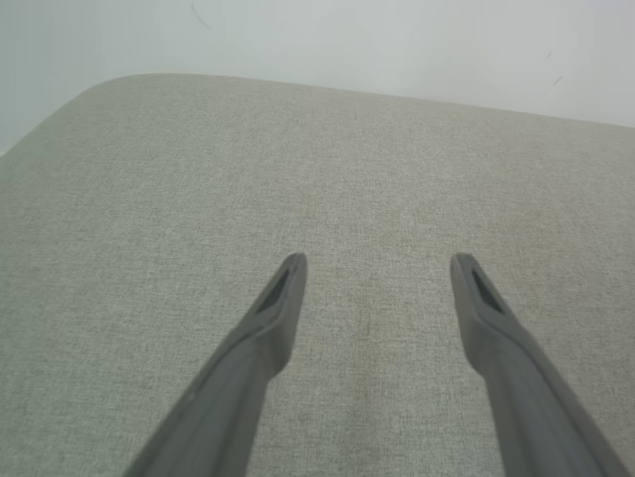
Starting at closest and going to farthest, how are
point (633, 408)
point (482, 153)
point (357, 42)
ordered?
point (633, 408), point (482, 153), point (357, 42)

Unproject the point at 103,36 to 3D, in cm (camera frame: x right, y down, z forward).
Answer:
(-32.6, -31.1, 58.4)

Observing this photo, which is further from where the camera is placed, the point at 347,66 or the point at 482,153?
the point at 347,66

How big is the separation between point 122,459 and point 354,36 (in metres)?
0.55

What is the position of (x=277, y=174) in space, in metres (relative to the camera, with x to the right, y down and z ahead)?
(-0.031, -0.051, 0.293)

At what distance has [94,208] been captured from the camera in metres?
0.28

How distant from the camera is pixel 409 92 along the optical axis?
57.2 centimetres

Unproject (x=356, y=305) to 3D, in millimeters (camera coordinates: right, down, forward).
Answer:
(24, 40, 215)

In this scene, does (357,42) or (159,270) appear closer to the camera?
(159,270)

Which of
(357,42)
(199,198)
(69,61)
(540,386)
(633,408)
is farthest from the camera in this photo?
(69,61)

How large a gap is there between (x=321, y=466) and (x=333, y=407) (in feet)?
0.09

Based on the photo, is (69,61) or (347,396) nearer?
(347,396)

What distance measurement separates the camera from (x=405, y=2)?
484mm

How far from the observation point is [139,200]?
0.28m

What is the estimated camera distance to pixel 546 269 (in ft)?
0.74

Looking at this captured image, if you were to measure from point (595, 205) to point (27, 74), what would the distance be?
84.3 cm

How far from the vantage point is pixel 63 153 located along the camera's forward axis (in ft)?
1.08

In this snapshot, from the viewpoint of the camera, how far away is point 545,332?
20.1 cm

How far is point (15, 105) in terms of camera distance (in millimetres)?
692

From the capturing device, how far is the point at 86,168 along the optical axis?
0.31 meters

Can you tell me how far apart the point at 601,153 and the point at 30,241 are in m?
0.50

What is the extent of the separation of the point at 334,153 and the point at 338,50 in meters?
0.32

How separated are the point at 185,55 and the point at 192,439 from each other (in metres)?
0.64
